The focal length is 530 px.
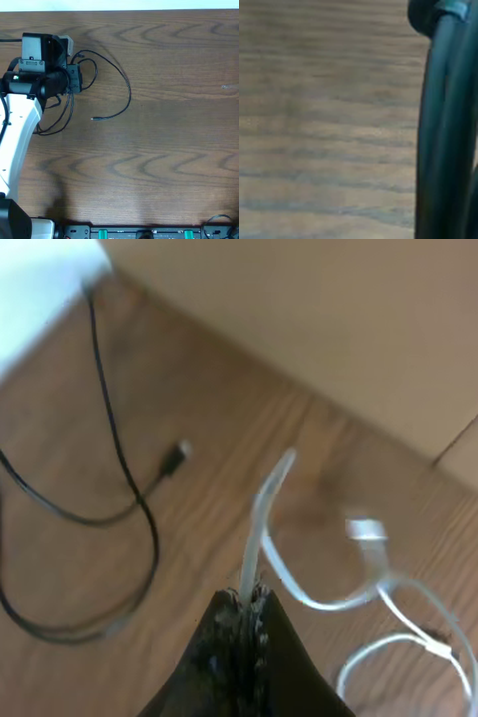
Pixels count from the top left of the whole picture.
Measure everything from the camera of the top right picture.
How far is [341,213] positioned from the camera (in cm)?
27.9

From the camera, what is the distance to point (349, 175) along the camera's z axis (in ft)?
0.929

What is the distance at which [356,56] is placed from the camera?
0.296m

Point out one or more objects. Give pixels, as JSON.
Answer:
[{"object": "black cable", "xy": [444, 161]}]

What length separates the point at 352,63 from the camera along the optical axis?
0.295 meters

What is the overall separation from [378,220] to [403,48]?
0.316 ft

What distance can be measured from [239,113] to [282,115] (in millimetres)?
21

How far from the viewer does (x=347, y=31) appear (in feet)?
0.979

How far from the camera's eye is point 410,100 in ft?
0.969

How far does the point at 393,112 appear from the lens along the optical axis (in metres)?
0.293

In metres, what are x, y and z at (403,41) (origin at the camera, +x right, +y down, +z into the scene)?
(0.026, -0.043, 0.302)

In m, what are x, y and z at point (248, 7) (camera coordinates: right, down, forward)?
(-0.057, -0.058, 0.294)

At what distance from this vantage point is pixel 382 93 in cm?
29.4

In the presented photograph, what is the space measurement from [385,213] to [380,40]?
0.096 meters
